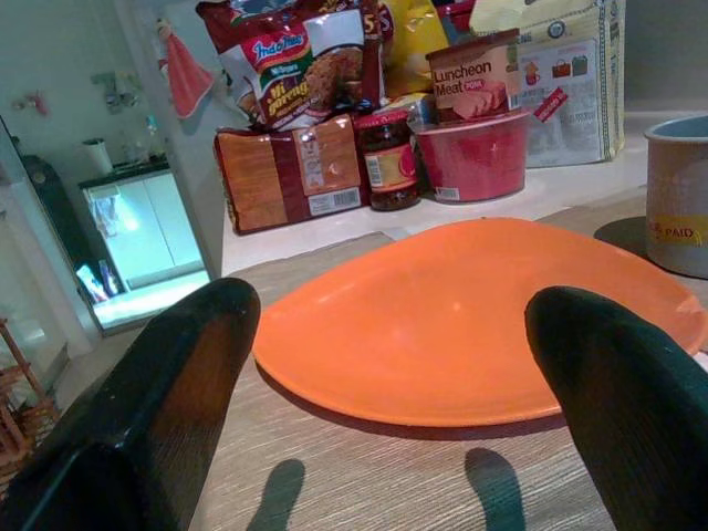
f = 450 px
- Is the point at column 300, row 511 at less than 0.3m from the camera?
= yes
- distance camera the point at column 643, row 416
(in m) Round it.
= 0.07
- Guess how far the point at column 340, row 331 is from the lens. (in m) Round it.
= 0.26
